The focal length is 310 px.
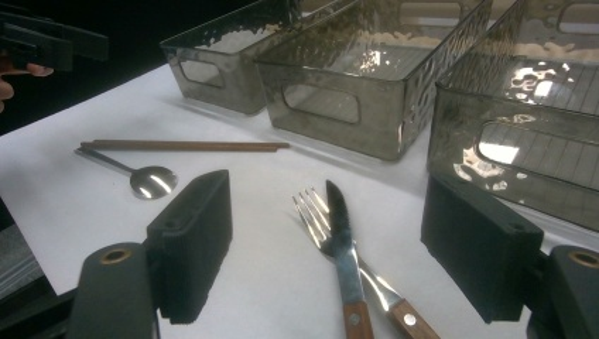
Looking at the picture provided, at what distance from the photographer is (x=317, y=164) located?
282 mm

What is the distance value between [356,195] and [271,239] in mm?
75

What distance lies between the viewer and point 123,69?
2.120 feet

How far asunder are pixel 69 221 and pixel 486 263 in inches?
12.89

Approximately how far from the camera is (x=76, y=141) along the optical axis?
0.390 m

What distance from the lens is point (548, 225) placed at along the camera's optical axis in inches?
7.77

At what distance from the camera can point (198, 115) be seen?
0.394 meters

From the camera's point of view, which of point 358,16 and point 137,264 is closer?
point 137,264

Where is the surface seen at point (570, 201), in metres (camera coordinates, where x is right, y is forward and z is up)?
(0.164, 0.184, -0.019)

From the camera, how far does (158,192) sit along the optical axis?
28.7cm

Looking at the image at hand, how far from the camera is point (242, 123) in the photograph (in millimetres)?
360

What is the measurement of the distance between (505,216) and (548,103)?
31.2 centimetres

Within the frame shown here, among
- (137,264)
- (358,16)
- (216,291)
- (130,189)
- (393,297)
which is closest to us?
(137,264)

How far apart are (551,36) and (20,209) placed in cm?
60.0

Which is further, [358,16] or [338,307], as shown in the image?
[358,16]

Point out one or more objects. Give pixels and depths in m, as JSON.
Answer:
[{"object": "knife", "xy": [342, 239], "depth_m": 0.204}]

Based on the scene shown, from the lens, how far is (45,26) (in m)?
0.284

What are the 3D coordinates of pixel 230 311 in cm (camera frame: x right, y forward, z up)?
(-4.2, 18.9, -8.8)
